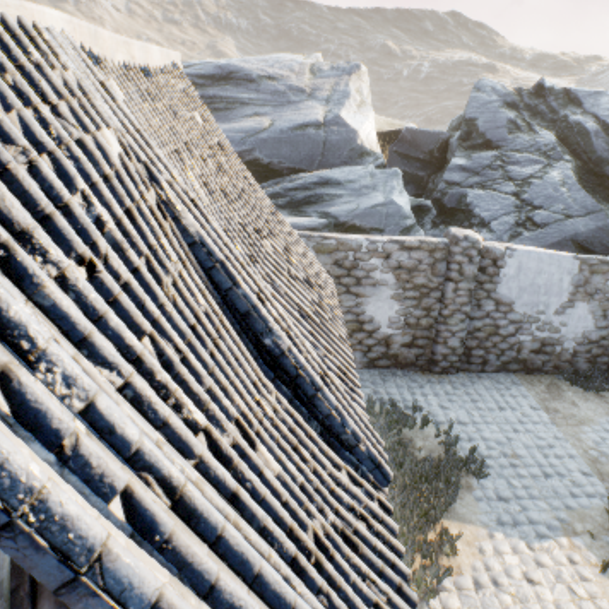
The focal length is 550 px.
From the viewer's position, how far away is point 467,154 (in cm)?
1832

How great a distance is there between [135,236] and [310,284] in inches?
166

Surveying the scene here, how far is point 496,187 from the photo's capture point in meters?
16.2

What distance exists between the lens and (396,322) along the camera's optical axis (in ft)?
39.4

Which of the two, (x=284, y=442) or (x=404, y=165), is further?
(x=404, y=165)

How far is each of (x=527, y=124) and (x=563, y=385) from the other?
10574 millimetres

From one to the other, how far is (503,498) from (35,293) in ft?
28.2

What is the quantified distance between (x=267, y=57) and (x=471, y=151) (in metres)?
12.3

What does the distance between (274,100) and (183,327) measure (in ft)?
69.0

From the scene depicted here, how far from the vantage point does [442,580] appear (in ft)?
24.3

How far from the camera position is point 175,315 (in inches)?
111

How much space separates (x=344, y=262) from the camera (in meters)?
11.4

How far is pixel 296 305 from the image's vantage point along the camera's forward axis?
600 centimetres

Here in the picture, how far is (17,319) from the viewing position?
1.66m

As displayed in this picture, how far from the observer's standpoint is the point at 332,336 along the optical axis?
245 inches

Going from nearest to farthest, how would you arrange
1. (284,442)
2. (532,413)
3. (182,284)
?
(182,284) < (284,442) < (532,413)

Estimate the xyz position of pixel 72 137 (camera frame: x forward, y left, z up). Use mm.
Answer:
(2796, 1111, 832)

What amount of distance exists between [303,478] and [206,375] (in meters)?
0.92

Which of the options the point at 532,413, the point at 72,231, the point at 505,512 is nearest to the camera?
the point at 72,231

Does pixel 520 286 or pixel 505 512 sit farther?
pixel 520 286

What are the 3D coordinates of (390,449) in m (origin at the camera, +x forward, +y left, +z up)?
(9.83, -1.55, -2.41)

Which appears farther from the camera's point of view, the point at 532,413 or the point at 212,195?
the point at 532,413

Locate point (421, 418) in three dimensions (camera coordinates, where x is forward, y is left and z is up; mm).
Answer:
(10367, -2213, -2042)
